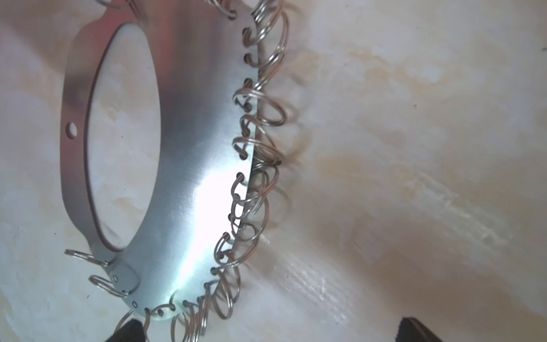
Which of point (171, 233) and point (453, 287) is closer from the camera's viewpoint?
point (453, 287)

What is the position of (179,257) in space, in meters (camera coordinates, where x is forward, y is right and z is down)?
(0.142, -0.051, 0.044)

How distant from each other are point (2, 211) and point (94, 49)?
13.1 cm

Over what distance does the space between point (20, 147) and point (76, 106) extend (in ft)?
0.183

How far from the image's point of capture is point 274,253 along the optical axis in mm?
126

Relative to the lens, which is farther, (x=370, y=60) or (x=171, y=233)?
(x=171, y=233)

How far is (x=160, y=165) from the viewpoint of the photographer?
5.49 inches

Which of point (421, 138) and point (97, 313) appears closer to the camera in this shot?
point (421, 138)

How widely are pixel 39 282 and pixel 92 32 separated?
0.159 metres

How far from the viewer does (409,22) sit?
101mm

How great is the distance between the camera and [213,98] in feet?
0.415

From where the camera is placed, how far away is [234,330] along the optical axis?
13.8cm

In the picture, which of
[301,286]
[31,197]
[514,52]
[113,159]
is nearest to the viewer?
[514,52]

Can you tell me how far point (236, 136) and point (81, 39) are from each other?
0.101 metres

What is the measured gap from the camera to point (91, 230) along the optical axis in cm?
15.9

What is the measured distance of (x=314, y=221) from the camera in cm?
11.9

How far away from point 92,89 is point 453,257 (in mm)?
189

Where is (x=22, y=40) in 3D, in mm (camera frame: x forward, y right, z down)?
(157, -147, -71)

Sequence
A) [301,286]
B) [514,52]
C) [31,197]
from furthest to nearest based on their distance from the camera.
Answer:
[31,197] → [301,286] → [514,52]

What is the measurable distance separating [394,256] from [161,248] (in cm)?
11.7

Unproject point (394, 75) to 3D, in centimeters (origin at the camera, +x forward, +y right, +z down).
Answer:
(10.4, 4.6, -3.4)

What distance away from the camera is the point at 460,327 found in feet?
0.350

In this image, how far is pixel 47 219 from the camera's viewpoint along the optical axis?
16.9 centimetres
